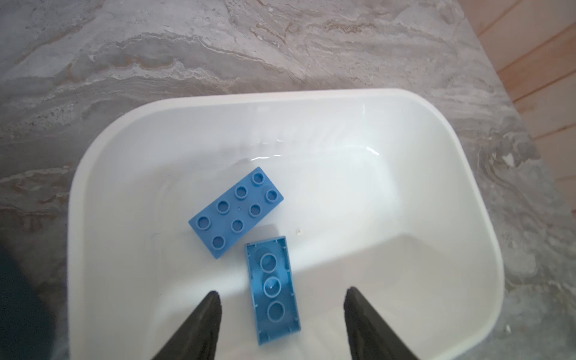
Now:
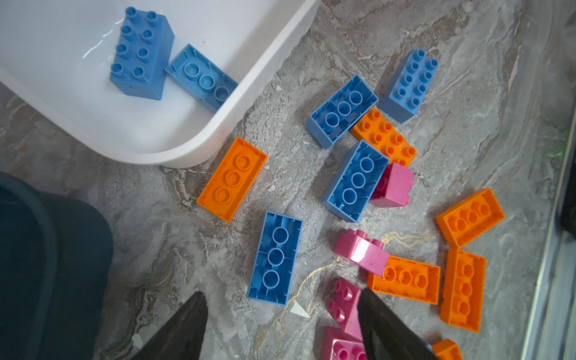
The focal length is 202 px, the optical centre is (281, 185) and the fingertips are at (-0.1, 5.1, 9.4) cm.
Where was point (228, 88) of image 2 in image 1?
[286, 310]
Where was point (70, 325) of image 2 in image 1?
out of view
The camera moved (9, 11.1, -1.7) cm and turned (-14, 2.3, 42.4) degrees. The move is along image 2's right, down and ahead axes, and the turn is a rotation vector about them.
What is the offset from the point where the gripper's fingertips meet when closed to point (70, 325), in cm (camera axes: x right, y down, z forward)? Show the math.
Same point in image 1: out of view, so can't triangulate
Estimated depth ≈ 12.0 cm
Right of the camera ≈ -12.7 cm
Down from the camera ≈ 7.8 cm
From the fingertips = (right, down, depth) - fingertips = (-12.7, 7.8, 12.0) - (-0.1, 5.1, 9.4) = (-12.6, 2.7, 2.6) cm
Between the fingers? no
